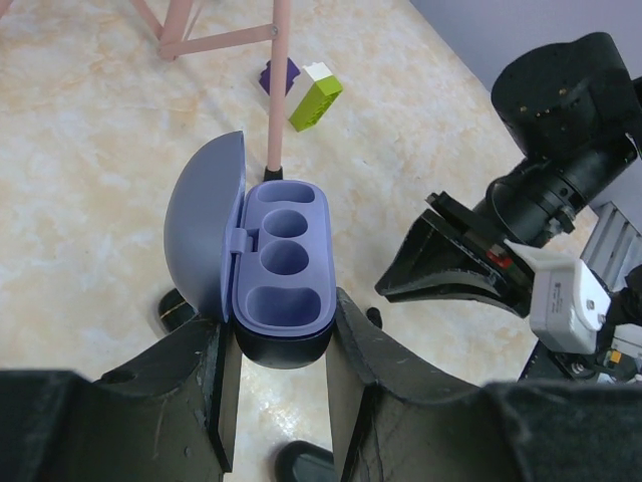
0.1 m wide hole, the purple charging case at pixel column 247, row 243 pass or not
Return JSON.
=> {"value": true}
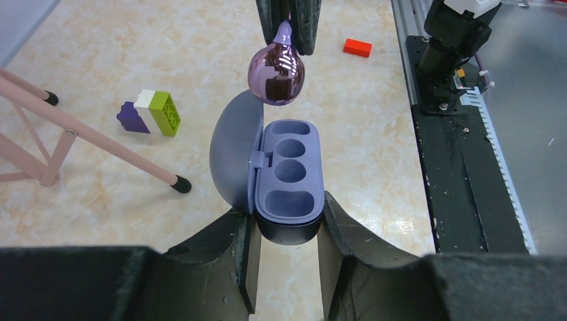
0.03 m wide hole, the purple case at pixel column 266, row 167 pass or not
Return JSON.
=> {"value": false}
